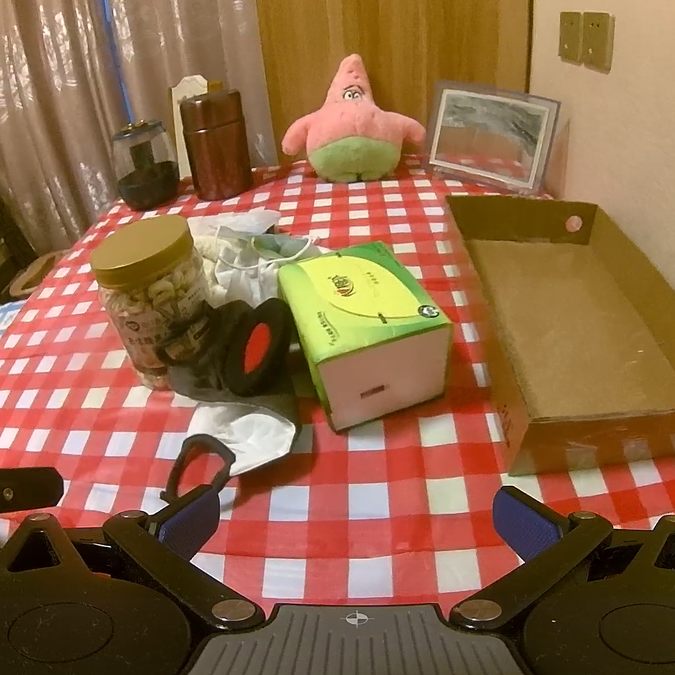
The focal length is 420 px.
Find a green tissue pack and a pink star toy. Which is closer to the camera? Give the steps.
Green tissue pack: pixel (363, 332), depth ≈ 26.6 cm
Pink star toy: pixel (352, 124), depth ≈ 56.7 cm
Depths: 26.6 < 56.7
Closer: green tissue pack
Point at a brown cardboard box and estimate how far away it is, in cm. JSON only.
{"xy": [582, 315], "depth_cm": 38.7}
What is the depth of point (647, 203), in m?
0.353
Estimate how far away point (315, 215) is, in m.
0.572
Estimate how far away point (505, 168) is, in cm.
57.1
